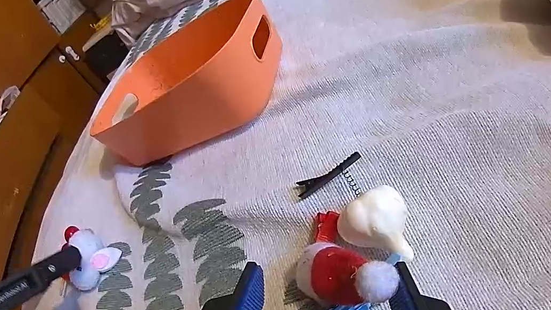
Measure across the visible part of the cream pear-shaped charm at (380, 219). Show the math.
True size ≈ 3.0 cm
Edges: (372, 248), (390, 186)
Size in pixels = √((390 − 372)² + (248 − 186)²) = 65 px
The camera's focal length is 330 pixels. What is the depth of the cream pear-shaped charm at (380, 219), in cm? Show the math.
Distance from the camera = focal length × true size ÷ size in pixels = 330 × 3.0 ÷ 65 = 15.2 cm
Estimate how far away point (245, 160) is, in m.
0.233
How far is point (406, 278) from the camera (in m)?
0.103
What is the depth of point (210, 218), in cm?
20.0
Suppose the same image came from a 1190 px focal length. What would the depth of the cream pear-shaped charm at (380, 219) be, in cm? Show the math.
Distance from the camera = focal length × true size ÷ size in pixels = 1190 × 3.0 ÷ 65 = 54.9 cm
